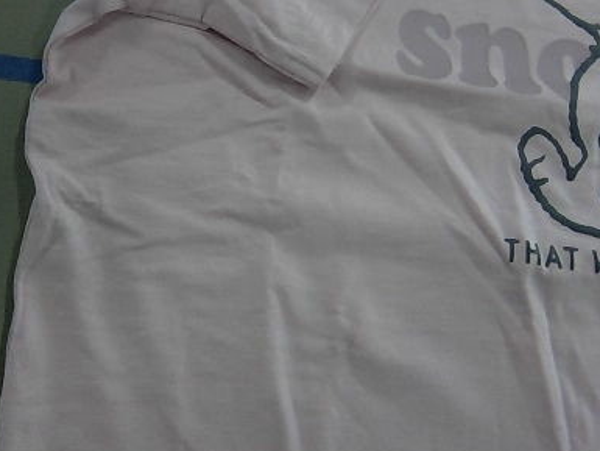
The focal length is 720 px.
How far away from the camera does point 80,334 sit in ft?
0.874

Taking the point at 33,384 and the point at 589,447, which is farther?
the point at 589,447

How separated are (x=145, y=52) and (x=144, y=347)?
0.383 feet

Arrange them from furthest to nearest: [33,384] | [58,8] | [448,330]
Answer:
[448,330]
[58,8]
[33,384]

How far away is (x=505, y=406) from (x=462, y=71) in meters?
0.143

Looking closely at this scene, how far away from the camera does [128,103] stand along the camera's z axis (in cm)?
28.1

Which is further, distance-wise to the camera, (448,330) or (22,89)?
(448,330)

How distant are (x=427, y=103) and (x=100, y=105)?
0.457ft

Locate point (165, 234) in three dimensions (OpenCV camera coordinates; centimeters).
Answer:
(-5.2, 0.4, 27.9)

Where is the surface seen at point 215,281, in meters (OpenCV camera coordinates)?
(-0.033, 0.022, 0.282)

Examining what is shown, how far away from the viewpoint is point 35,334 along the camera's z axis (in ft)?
0.860

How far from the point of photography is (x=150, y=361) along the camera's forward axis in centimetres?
27.3

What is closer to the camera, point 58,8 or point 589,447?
point 58,8

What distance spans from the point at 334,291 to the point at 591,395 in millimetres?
121

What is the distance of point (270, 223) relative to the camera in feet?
0.954

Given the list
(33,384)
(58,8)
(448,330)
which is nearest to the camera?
(33,384)

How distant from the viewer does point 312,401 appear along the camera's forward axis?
0.945 ft

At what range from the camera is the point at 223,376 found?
280 millimetres

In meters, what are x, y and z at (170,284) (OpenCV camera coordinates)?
(-0.050, 0.023, 0.277)

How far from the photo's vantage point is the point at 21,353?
10.23 inches

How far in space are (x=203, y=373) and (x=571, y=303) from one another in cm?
16.1

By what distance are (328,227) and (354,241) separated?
0.041 ft

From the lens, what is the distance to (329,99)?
0.305 m
